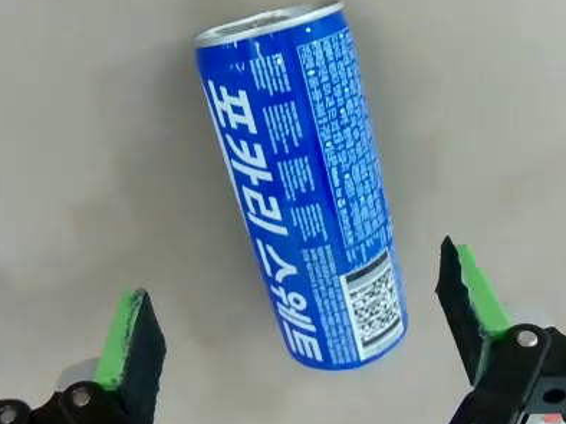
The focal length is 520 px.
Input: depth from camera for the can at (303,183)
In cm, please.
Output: 15.9cm
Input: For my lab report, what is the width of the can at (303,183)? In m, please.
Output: 0.049m
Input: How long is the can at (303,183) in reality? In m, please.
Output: 0.136m
